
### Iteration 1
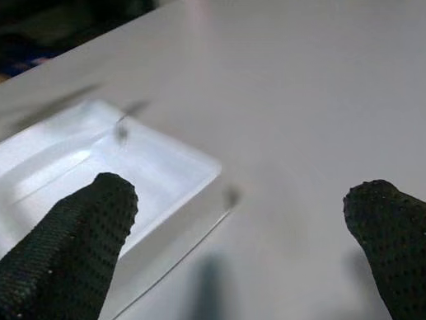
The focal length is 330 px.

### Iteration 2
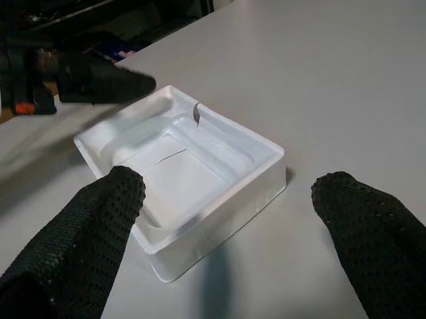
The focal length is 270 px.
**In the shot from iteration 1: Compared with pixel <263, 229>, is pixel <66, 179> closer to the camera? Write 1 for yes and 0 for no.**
0

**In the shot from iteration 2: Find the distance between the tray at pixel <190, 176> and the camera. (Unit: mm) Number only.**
210

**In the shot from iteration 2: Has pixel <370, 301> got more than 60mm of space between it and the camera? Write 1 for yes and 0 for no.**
1

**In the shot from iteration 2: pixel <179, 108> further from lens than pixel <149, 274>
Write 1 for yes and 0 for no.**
1

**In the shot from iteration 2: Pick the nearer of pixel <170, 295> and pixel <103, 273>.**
pixel <103, 273>

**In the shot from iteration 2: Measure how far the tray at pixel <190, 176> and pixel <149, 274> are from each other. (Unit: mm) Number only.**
78

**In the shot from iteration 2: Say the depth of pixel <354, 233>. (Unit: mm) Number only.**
79

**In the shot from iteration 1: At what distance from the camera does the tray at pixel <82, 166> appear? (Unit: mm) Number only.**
250

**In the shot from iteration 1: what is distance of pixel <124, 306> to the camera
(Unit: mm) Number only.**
161

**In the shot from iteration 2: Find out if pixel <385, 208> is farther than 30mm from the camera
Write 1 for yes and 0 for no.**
1

